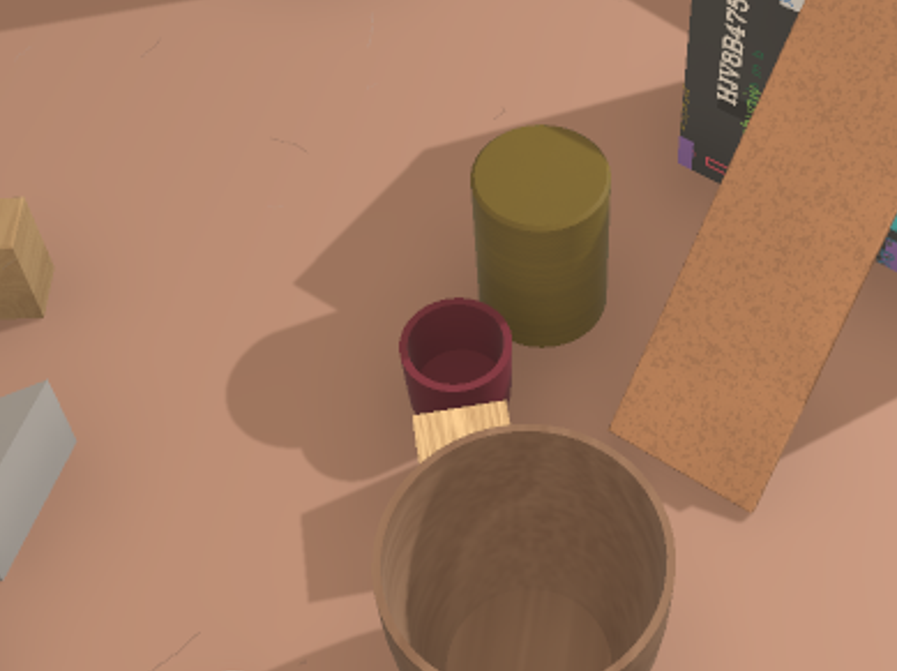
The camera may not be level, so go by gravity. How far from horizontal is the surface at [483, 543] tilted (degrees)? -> 75
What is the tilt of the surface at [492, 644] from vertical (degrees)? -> 90
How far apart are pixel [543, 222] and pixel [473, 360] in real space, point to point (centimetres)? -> 6.9
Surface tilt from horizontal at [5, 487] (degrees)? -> 90
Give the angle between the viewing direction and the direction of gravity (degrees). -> 35
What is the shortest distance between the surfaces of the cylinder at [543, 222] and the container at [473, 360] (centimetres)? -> 0.7
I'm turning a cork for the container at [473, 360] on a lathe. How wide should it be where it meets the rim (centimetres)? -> 3.1
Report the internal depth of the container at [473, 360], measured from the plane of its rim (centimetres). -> 2.5
